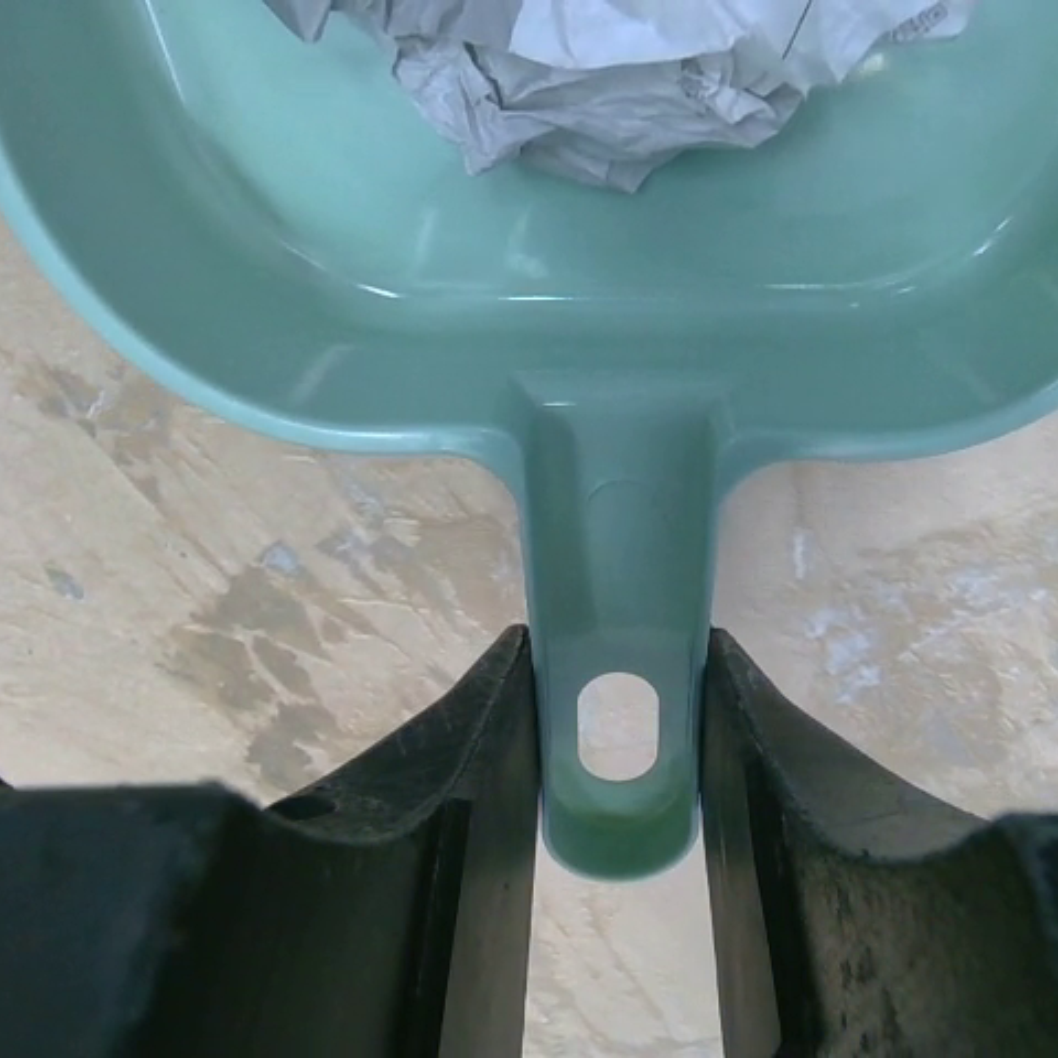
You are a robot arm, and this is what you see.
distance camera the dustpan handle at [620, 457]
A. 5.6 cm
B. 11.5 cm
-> B
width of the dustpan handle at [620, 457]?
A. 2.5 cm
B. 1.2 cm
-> A
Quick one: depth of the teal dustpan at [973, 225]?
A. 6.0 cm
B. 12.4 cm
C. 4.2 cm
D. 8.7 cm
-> B
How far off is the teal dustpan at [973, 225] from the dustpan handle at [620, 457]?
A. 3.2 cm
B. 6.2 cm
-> B
